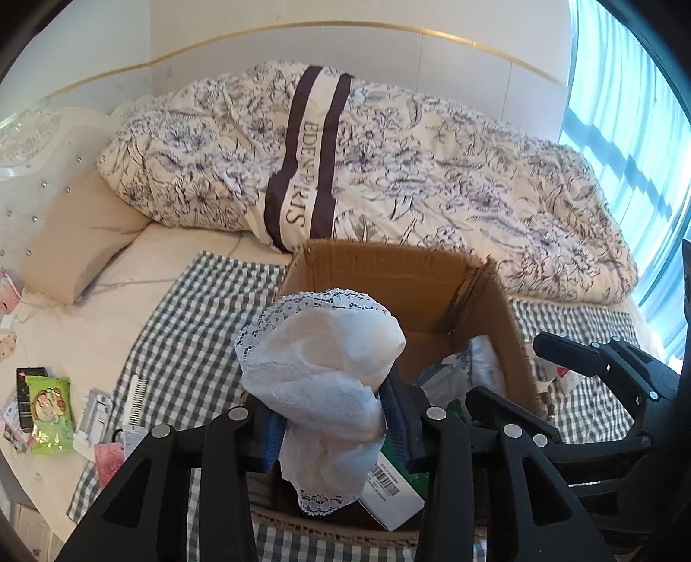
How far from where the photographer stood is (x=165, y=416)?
26.4 centimetres

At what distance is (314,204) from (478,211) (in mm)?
326

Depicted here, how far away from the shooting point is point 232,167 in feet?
1.451

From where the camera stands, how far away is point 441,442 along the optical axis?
2.51 inches

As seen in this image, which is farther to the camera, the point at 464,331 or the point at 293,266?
the point at 464,331

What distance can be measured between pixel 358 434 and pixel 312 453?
24mm

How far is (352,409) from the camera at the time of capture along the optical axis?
0.085 meters

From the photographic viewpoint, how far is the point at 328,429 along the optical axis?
0.087 m

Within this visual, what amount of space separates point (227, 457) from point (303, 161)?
2.062ft

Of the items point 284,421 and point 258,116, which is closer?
point 284,421

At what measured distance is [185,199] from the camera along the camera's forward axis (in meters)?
0.456

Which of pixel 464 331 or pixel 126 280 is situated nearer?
pixel 464 331

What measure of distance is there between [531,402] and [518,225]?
16.72 inches

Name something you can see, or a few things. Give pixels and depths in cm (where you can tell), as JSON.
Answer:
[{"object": "checked cloth", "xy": [190, 346], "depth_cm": 34.0}, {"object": "flowered quilt", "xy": [389, 164], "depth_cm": 55.3}, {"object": "beige pillow", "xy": [74, 242]}, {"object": "green snack pack", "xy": [48, 407]}, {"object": "comb", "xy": [136, 400], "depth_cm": 27.3}, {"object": "open cardboard box", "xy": [389, 277], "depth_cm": 30.6}]

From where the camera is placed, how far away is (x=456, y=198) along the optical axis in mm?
491

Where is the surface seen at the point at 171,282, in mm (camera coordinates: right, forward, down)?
(-307, 434, -26)

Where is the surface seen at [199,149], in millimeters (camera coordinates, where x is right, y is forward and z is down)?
(-308, 483, -334)

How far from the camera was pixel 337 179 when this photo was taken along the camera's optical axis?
1.783 feet
